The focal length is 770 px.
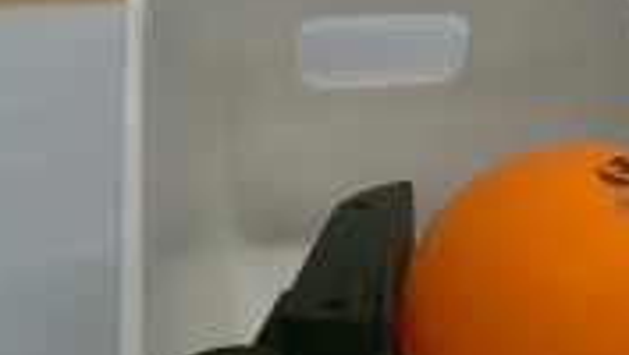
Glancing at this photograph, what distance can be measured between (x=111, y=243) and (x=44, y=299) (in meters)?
0.023

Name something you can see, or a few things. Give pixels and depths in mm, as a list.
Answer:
- glossy orange ball [581,314]: 74 mm
- white plastic bin [200,147]: 191 mm

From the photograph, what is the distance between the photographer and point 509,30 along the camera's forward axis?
0.592ft

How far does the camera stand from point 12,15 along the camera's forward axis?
0.970ft

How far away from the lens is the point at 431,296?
8.5 centimetres

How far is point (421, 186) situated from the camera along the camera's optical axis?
219mm

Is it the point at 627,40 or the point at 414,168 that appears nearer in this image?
the point at 627,40

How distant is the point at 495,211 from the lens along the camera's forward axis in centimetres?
8.4

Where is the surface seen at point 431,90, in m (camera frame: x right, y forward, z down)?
(0.030, 0.196, -0.022)

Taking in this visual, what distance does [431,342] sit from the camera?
84 millimetres

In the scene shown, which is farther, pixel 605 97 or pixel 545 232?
pixel 605 97

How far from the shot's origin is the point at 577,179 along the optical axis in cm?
8.2

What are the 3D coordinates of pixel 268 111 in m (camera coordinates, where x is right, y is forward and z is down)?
(-0.010, 0.199, -0.016)

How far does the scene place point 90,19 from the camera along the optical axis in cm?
29.3

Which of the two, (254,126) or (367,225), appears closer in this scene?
(367,225)

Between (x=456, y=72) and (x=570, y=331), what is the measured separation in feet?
0.412

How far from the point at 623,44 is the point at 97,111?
0.570 feet

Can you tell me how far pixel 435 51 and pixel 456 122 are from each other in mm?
82
